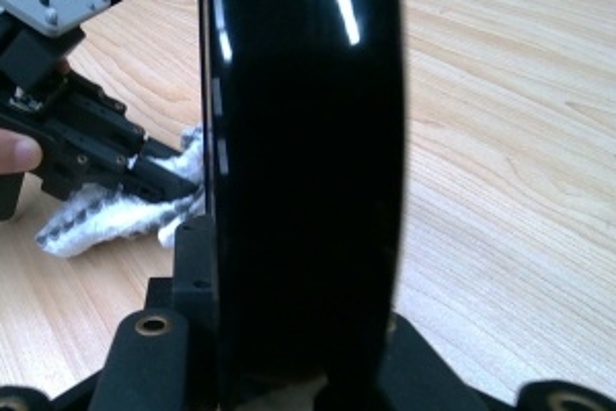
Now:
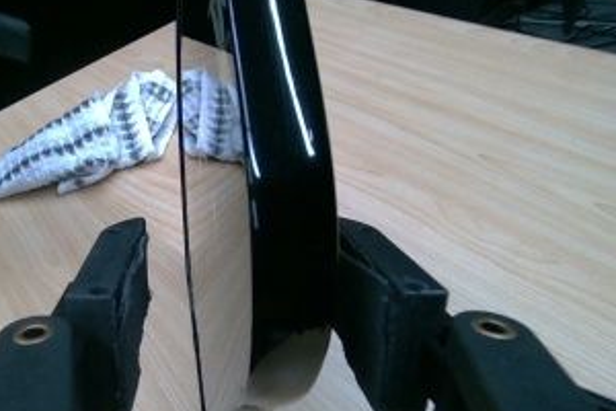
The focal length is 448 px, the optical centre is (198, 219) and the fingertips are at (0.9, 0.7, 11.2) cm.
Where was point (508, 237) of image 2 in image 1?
[599, 203]
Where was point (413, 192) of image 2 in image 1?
[479, 146]
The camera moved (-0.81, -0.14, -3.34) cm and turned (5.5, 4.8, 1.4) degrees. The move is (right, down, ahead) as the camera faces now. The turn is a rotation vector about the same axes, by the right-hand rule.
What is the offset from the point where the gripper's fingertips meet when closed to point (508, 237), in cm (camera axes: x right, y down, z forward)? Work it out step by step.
Same point in image 1: (599, 203)
Lens distortion: small
Corrected for the turn = (599, 203) rotated by (-5.5, -4.8, -1.4) degrees = (536, 237)
Parallax in x = 536 − 508 = 28 px
Pixels from centre = 536 − 198 = 338 px
Depth = (focal length × move right − pixels from centre × move ahead) / parallax = (448 × (-0.81) − 338 × (-3.34)) / 28 = (-362.88 − (-1128.92)) / 28 = 766.04 / 28 = 27.4 cm
Right of the camera ≈ 19.2 cm
Down from the camera ≈ 1.1 cm
From the fingertips = (right, down, depth) − fingertips = (19.2, 1.1, 27.4) − (0.9, 0.7, 11.2) = (18.3, 0.4, 16.2) cm
Between the fingers? no
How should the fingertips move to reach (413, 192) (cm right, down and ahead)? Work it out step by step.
Same point in image 1: (479, 146)
Lens distortion: small
Corrected for the turn = (479, 146) rotated by (-5.5, -4.8, -1.4) degrees = (425, 186)
Parallax in x = 425 − 413 = 12 px
Pixels from centre = 425 − 198 = 227 px
Depth = (focal length × move right − pixels from centre × move ahead) / parallax = (448 × (-0.81) − 227 × (-3.34)) / 12 = (-362.88 − (-758.18)) / 12 = 395.3 / 12 = 32.9 cm
Right of the camera ≈ 15.9 cm
Down from the camera ≈ -2.1 cm
From the fingertips = (right, down, depth) − fingertips = (15.9, -2.1, 32.9) − (0.9, 0.7, 11.2) = (15.0, -2.8, 21.7) cm
Between the fingers? no
